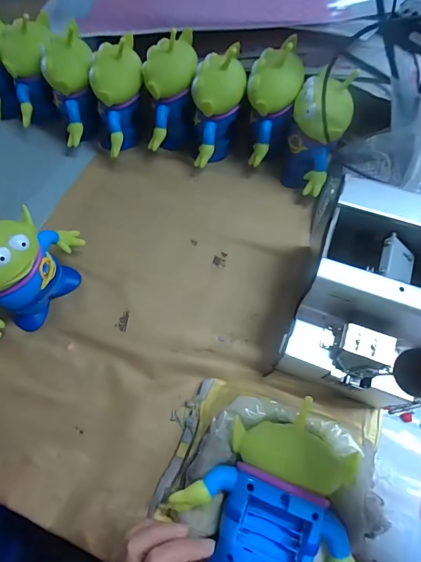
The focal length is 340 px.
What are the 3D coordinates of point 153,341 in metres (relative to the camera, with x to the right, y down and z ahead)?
(-0.069, 0.073, 0.406)

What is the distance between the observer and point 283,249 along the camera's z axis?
0.464m

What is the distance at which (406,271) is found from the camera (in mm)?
314

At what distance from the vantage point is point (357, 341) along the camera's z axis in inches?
11.93

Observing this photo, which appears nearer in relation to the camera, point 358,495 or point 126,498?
point 358,495

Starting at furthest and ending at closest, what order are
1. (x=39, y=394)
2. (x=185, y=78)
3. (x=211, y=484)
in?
(x=185, y=78) > (x=39, y=394) > (x=211, y=484)

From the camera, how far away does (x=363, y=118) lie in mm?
510

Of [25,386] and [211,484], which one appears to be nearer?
[211,484]

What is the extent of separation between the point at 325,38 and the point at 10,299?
533 mm

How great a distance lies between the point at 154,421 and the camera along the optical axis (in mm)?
372

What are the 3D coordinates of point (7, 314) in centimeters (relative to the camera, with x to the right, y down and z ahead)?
(-24.6, 4.1, 40.5)

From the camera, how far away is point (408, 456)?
35.3 centimetres

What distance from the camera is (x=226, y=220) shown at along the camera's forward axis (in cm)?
48.6

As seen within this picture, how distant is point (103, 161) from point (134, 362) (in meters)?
0.331

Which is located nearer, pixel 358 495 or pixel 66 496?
pixel 358 495

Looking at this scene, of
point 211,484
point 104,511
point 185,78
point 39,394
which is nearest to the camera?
point 211,484

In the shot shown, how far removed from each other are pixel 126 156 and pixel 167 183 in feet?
0.294

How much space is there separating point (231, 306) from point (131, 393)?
15.8 centimetres

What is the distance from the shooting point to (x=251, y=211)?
49.6 centimetres

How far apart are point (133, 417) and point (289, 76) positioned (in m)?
0.467

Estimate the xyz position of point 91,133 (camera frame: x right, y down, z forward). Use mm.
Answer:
(-196, -243, 552)

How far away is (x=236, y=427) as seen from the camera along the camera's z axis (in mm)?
304

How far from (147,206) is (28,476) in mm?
364
